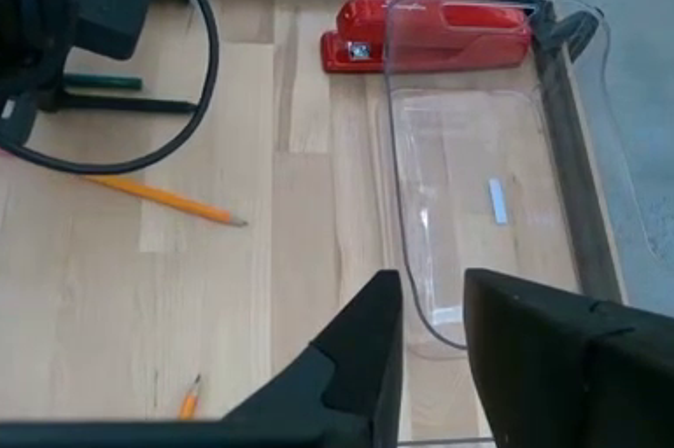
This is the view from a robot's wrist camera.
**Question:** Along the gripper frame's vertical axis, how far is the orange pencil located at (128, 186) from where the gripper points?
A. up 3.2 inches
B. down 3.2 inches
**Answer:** B

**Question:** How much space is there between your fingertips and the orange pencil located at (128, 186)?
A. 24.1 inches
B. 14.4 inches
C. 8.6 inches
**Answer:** B

